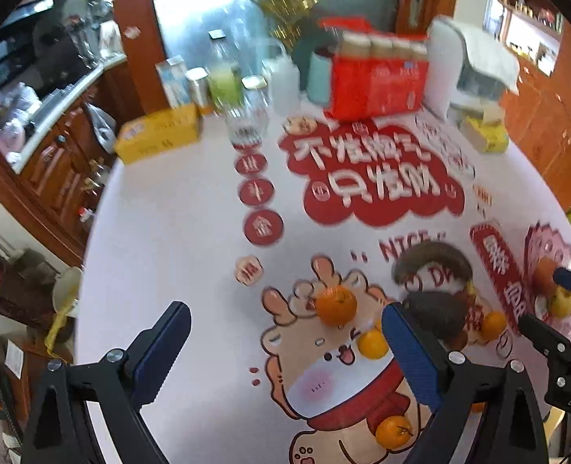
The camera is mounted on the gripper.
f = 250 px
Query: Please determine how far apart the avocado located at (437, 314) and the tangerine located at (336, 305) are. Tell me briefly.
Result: About 0.116 metres, straight-line.
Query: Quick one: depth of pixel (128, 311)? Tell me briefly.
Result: Roughly 0.268 metres from the viewpoint.
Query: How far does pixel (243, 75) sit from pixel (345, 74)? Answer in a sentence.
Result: It comes to 0.232 metres.
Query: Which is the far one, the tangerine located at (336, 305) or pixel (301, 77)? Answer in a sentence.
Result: That would be pixel (301, 77).
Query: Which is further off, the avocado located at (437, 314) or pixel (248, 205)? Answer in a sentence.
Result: My answer is pixel (248, 205).
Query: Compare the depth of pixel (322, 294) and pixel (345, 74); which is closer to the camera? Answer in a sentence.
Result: Pixel (322, 294) is closer.
